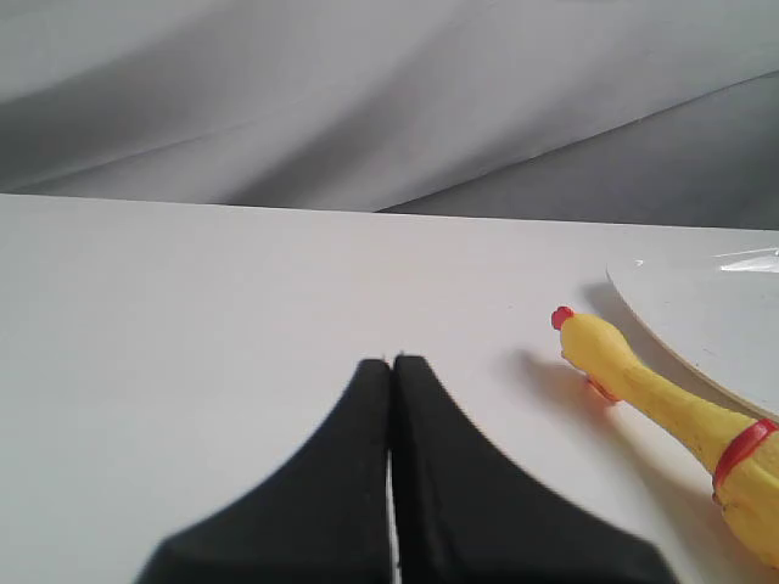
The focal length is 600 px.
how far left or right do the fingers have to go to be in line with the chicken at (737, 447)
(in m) Right by 0.163 m.
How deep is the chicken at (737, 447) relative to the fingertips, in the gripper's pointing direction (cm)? 13.7 cm.
